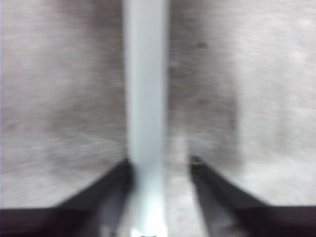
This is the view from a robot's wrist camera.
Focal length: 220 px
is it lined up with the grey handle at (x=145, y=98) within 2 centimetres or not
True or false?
false
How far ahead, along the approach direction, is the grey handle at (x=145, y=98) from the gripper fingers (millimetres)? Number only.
6
